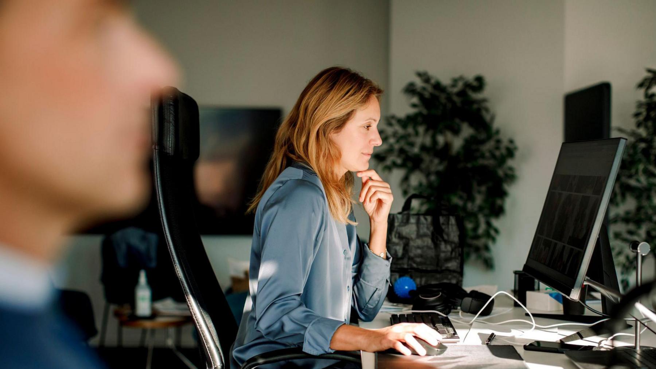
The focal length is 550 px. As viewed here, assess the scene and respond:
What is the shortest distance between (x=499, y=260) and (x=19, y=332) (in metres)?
2.90

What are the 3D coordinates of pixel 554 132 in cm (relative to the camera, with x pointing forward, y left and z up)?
(340, -140, 32)

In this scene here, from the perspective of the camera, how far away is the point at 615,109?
332cm

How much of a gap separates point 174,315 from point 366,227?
1.64m

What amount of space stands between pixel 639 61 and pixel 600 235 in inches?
95.1

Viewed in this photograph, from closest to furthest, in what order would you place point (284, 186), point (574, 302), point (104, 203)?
point (284, 186), point (574, 302), point (104, 203)

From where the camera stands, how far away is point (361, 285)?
1.55m

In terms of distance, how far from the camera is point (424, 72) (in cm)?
359

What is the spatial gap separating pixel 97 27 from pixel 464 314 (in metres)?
3.33

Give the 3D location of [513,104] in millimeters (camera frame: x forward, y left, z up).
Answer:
(3518, -1187, 511)

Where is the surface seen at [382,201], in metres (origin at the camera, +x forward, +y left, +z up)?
(1.58, -0.16, -0.05)

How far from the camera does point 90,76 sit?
3.84 m

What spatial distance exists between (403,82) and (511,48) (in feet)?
2.36

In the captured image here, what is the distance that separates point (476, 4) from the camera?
3.64 meters

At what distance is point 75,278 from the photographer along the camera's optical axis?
13.1ft

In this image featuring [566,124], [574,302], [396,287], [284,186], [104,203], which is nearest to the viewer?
[284,186]

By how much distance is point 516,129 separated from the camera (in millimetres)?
3518

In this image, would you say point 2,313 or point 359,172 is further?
point 359,172

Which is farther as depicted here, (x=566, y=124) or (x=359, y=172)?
(x=566, y=124)

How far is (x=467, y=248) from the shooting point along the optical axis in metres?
3.49

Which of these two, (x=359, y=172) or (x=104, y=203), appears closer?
(x=359, y=172)

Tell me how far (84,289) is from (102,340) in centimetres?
39

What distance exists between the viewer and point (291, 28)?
13.5 ft
